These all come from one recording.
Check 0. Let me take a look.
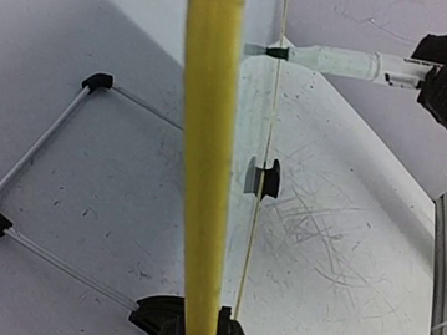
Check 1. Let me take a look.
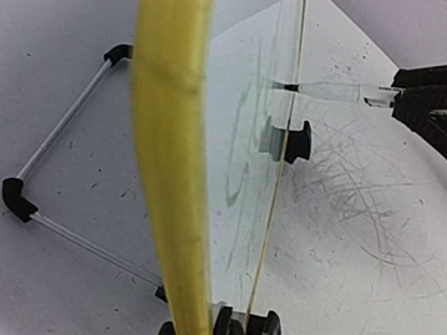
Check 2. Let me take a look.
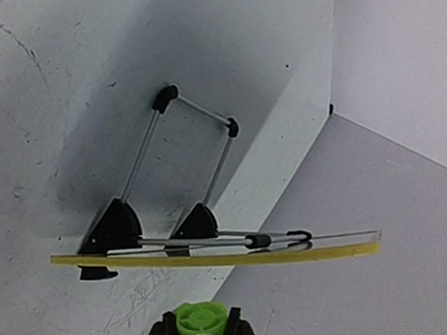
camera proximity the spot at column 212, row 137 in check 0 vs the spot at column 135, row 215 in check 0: the spot at column 212, row 137 in check 0
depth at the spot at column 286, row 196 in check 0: 38.3 cm
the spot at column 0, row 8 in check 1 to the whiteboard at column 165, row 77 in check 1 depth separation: 23.3 cm
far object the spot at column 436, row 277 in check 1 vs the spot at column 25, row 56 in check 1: the spot at column 436, row 277 in check 1
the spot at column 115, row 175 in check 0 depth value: 27.2 cm
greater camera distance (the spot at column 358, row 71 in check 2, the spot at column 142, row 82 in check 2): the spot at column 358, row 71 in check 2
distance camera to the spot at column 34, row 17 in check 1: 28.4 cm
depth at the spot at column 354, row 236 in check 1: 34.0 cm
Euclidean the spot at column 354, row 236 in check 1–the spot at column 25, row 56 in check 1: 28.9 cm
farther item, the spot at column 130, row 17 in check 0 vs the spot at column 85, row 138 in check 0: the spot at column 130, row 17 in check 0
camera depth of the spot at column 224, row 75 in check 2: 41.2 cm
